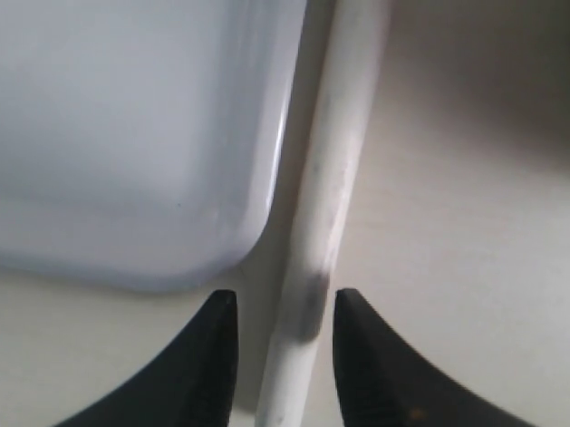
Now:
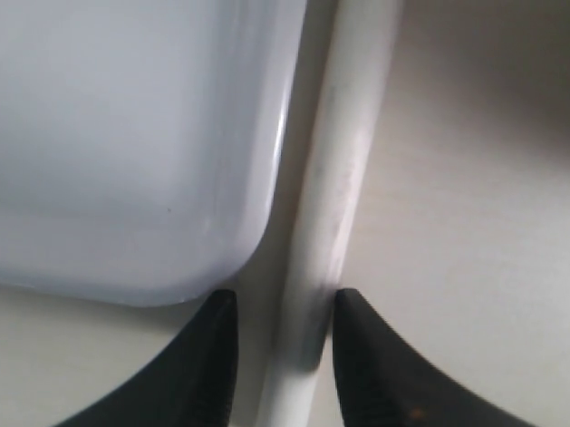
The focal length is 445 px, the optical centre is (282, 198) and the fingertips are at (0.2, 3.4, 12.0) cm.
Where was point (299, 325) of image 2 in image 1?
[297, 310]
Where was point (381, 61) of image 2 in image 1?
[370, 71]
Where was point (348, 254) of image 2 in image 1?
[342, 246]
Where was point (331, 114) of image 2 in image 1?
[326, 118]
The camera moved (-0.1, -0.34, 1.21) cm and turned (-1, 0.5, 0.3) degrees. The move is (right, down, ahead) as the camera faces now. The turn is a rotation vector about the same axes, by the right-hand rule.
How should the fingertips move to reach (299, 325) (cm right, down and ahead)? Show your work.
Match in image 1: (297, 310)
Lens distortion: small
With the camera's turn undone = (297, 310) rotated by (1, -0.5, -0.3) degrees = (294, 302)
Shift in y = 302 - 325 = -23 px
Pixels from centre = 302 - 198 = 104 px
Depth = (focal length * move down - pixels from centre * move ahead) / shift = (445 * (-0.34) - 104 * 1.21) / (-23) = (-151.3 - 125.84) / (-23) = -277.14 / (-23) = 12.0 cm
Right of the camera = (x - centre x) * depth / focal length = (299 - 282) * 12.0 / 445 = 0.5 cm
Down from the camera = (y - centre y) * depth / focal length = (325 - 198) * 12.0 / 445 = 3.4 cm
From the fingertips = (right, down, depth) - fingertips = (0.5, 3.4, 12.0) - (0.2, 3.4, 12.0) = (0.3, 0.0, 0.0) cm
Would closing now pinch that exact spot? yes
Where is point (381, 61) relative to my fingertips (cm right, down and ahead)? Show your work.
Match in image 1: (370, 71)
Lens distortion: small
With the camera's turn undone = (370, 71) rotated by (1, -0.5, -0.3) degrees = (366, 62)
Shift in x = 366 - 381 = -15 px
Pixels from centre = 366 - 282 = 84 px
Depth = (focal length * move right - pixels from centre * move ahead) / shift = (445 * (-0.1) - 84 * 1.21) / (-15) = (-44.5 - 101.64) / (-15) = -146.14 / (-15) = 9.7 cm
Right of the camera = (x - centre x) * depth / focal length = (381 - 282) * 9.7 / 445 = 2.2 cm
Down from the camera = (y - centre y) * depth / focal length = (61 - 198) * 9.7 / 445 = -3.0 cm
From the fingertips = (right, down, depth) - fingertips = (2.2, -3.0, 9.7) - (0.2, 3.4, 12.0) = (2.0, -6.4, -2.3) cm
Would closing now pinch that exact spot? no
